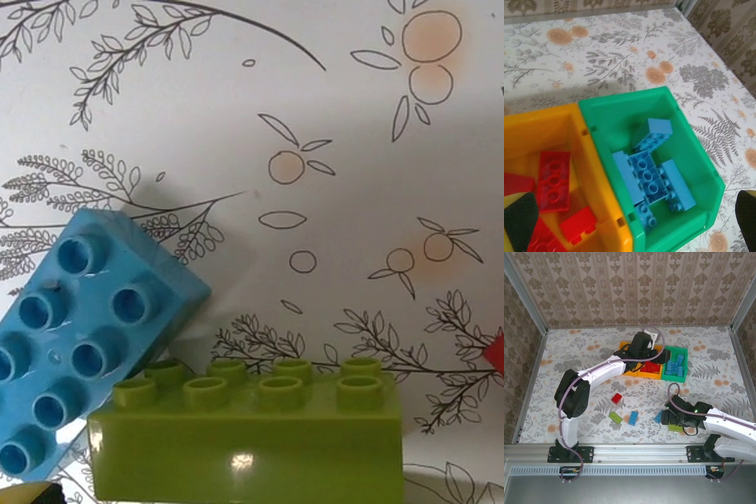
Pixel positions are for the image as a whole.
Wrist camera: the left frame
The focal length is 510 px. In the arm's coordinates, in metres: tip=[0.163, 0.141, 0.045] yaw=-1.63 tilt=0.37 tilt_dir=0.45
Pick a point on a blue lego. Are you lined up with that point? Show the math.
Blue lego: pixel (73, 342)
Where the gripper would land: (293, 491)
Offset right in the image: about -0.053 m
Offset up in the image: about 0.027 m
Image right, in the arm's axes = (cos(yaw), sin(yaw)) = (cos(-1.63), sin(-1.63)) = (-0.059, -0.998)
Image up, in the arm's axes = (-sin(yaw), cos(yaw)) = (0.998, -0.059)
Move = offset right * image right + offset up * image up = -0.053 * (-0.059, -0.998) + 0.027 * (0.998, -0.059) = (0.030, 0.051) m
Goal = tip + move = (0.163, 0.141) + (0.030, 0.051) = (0.193, 0.192) m
Length of the move = sqrt(0.030^2 + 0.051^2) = 0.059 m
Lined up (within 0.02 m)? 0.059 >= 0.02, so no
